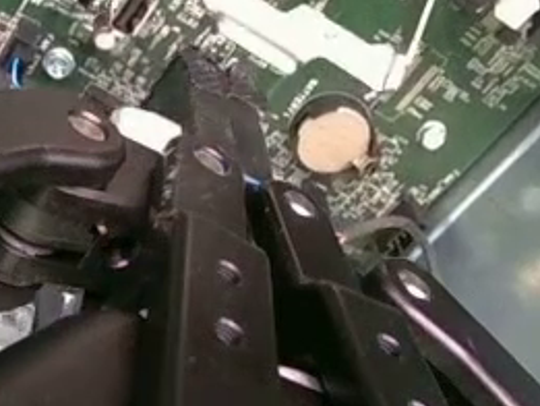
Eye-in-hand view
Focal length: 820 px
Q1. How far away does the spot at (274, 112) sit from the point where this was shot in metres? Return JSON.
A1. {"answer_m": 0.219}

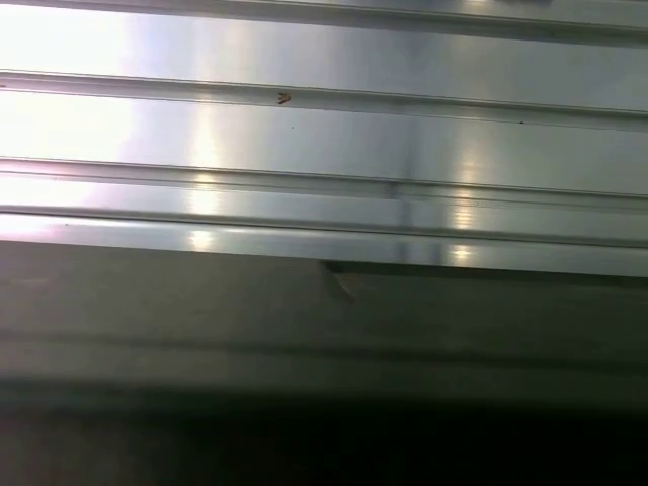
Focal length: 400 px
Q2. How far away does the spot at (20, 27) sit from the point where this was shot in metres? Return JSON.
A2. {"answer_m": 0.182}

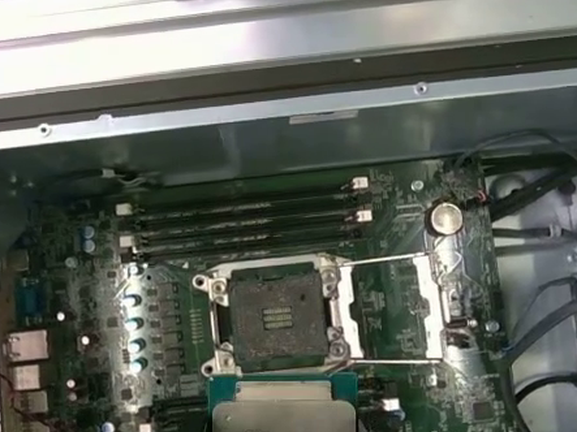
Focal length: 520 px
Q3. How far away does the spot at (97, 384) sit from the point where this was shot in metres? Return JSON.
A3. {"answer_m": 0.314}

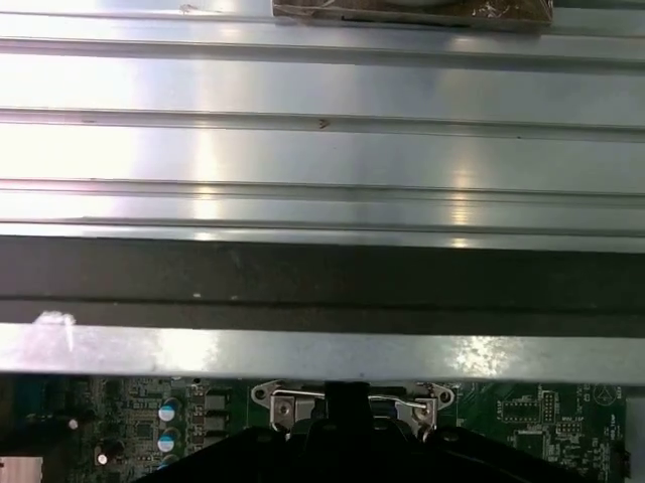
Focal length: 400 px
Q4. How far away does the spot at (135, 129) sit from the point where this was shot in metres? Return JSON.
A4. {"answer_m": 0.230}

